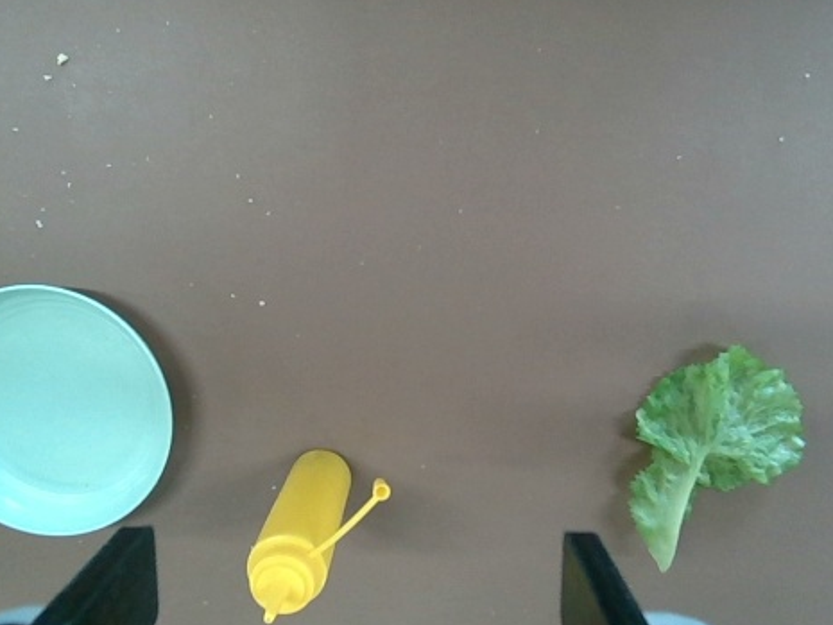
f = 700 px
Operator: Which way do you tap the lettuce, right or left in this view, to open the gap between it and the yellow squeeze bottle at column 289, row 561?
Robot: right
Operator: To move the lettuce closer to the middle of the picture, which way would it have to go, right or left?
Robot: left
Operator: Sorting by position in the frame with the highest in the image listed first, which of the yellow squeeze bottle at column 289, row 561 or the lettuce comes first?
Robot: the lettuce
